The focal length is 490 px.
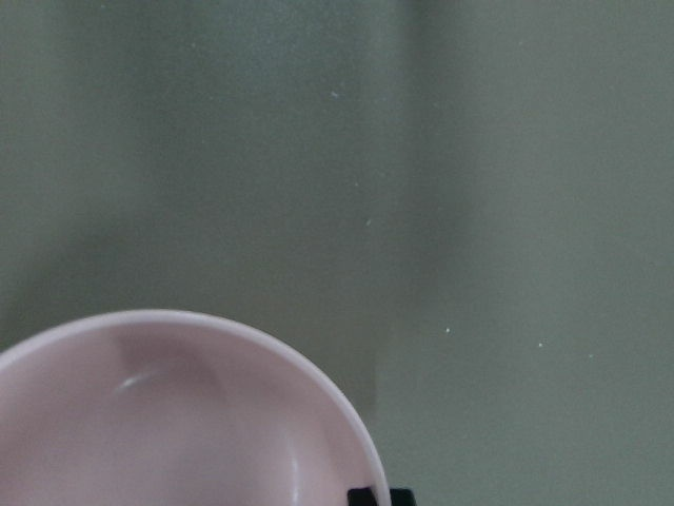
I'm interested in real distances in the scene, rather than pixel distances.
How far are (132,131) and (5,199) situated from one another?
0.170 feet

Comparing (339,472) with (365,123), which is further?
(365,123)

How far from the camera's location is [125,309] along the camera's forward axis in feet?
0.599

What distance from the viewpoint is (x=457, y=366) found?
0.196m

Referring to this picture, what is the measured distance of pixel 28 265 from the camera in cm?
17.9

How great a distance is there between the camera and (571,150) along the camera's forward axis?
0.198 metres

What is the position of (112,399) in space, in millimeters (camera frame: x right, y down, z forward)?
(-79, 51, 169)

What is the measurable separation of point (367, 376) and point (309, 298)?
0.039 m

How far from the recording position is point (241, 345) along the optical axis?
167mm

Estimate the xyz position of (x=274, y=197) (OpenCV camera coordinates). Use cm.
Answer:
(-2.5, -2.1, 18.7)

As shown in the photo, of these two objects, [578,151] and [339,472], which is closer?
[339,472]

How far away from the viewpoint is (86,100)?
0.587ft

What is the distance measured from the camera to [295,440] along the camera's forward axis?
176 millimetres

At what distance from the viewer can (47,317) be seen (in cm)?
18.0

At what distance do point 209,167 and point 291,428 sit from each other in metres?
0.101

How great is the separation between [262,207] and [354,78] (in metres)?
0.061

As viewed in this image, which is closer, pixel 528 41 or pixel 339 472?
pixel 339 472

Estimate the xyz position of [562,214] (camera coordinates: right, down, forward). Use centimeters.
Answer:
(9.1, -1.5, 19.8)

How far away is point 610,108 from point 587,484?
0.156 meters

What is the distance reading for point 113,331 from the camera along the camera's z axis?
156 millimetres

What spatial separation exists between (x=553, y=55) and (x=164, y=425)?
8.10 inches
